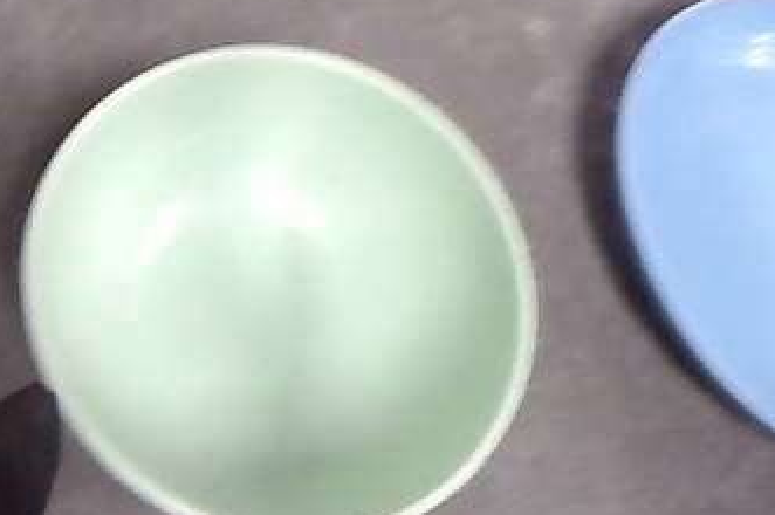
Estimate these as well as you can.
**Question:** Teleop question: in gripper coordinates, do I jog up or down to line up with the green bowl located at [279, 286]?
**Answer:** Down

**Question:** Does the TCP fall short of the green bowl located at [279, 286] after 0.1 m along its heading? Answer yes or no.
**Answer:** Yes

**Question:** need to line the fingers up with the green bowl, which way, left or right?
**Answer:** Left

